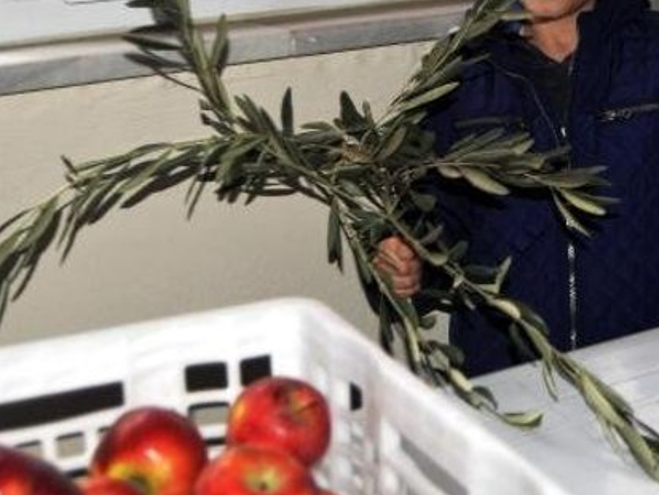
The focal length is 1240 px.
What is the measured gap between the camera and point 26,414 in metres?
1.40

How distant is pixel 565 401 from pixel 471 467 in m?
0.43

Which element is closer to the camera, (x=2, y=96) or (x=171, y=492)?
(x=171, y=492)

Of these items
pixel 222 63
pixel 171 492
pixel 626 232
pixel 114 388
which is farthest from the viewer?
pixel 626 232

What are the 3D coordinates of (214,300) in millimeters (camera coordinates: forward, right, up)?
(1613, -150, -70)

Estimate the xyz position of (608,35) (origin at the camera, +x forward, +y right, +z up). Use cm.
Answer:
(151, 34, 26)

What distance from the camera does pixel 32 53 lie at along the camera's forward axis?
1462mm

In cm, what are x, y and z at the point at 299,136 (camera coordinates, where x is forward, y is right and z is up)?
(119, -3, 11)

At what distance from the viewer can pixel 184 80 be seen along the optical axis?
1.52m

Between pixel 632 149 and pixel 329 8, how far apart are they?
471mm

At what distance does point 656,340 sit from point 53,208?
61cm

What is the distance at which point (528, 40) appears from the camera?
5.12 feet

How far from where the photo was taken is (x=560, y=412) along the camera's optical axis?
1108 millimetres

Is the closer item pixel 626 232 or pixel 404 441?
pixel 404 441

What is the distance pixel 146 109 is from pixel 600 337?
2.07 ft

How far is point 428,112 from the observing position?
1508 mm

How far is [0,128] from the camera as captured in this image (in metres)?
1.42

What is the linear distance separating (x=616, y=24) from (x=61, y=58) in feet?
2.20

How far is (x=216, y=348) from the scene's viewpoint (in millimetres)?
887

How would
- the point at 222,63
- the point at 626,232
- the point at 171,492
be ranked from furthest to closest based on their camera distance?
the point at 626,232
the point at 222,63
the point at 171,492

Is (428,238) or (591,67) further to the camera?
(591,67)

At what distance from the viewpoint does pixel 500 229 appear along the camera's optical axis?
153 cm

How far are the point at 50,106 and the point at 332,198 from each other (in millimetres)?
434
